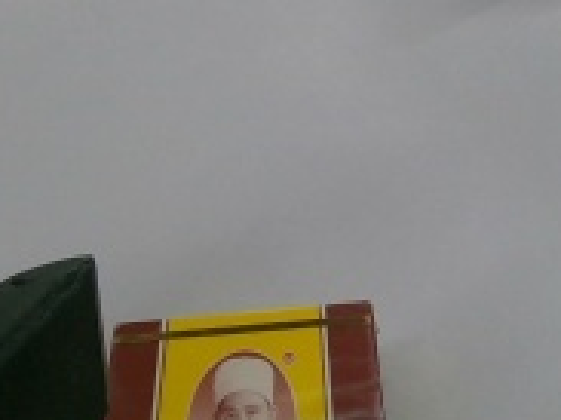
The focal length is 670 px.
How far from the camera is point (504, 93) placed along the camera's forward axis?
0.219 meters

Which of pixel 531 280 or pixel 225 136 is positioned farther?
pixel 225 136

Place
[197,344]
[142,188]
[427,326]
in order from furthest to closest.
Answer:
1. [142,188]
2. [427,326]
3. [197,344]

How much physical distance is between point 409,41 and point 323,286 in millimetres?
111

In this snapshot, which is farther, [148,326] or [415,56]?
[415,56]

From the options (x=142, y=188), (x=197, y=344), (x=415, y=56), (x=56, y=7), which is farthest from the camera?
(x=56, y=7)

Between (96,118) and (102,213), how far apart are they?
45mm

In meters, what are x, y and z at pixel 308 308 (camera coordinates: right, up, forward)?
(0.006, -0.022, 0.147)

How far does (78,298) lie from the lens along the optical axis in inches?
3.41

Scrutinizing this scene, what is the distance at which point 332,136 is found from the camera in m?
0.216

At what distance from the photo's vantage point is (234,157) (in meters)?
0.215

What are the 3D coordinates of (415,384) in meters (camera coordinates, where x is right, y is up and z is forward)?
(0.033, -0.042, 0.156)

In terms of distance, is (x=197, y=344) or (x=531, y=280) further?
(x=531, y=280)

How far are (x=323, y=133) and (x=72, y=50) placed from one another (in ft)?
0.365

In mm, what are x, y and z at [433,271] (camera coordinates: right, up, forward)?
(42, -17, 177)

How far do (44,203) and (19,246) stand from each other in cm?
1.7

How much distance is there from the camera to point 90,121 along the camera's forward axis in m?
0.236

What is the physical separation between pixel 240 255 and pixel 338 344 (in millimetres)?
56

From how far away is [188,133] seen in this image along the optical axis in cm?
22.6

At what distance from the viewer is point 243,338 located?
5.69 inches

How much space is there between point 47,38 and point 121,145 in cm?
7.7

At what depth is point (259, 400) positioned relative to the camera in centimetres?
13.5

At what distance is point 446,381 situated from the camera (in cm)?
15.6
